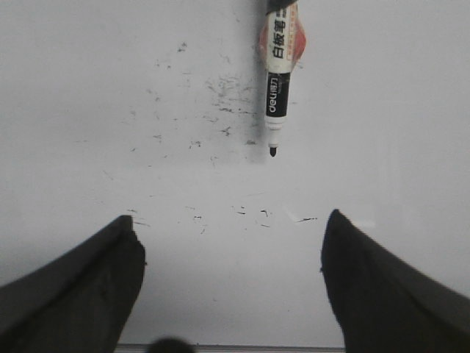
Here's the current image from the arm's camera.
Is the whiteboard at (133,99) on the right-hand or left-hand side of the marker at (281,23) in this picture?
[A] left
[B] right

A

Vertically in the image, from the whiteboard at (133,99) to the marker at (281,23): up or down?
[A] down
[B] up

B

